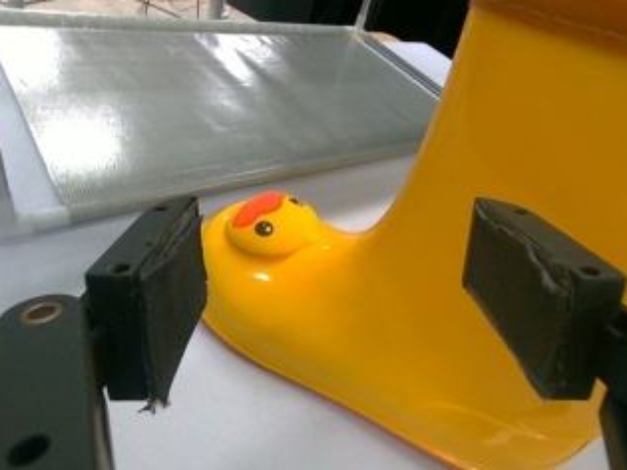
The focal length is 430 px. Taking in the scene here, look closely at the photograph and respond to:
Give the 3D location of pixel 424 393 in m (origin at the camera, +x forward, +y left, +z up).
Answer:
(0.193, -0.050, -0.071)

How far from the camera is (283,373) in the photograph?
0.685 ft

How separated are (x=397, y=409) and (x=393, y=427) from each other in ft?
0.04

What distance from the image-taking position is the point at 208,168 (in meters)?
0.30

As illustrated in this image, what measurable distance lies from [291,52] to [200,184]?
277mm

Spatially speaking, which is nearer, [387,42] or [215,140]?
[215,140]

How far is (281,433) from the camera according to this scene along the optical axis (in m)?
0.19

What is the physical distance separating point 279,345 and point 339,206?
0.15m

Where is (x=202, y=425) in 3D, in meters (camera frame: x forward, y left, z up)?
(0.186, 0.048, -0.082)

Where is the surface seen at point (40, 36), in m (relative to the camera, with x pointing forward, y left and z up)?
(0.360, 0.231, 0.168)

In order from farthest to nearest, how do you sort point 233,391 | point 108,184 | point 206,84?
1. point 206,84
2. point 108,184
3. point 233,391

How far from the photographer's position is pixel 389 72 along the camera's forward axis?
54.4 cm

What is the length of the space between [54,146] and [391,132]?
0.29 m

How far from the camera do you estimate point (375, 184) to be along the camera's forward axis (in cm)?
35.8

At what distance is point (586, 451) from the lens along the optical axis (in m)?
0.24

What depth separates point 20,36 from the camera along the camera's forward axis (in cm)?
35.1

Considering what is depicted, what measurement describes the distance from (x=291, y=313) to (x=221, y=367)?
0.145 ft

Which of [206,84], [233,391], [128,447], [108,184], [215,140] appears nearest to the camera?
[128,447]

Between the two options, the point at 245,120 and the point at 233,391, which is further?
the point at 245,120

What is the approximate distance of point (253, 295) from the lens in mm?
204

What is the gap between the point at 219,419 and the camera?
19.0 centimetres

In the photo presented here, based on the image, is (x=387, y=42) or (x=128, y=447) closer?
(x=128, y=447)

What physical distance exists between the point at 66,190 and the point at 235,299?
0.13m
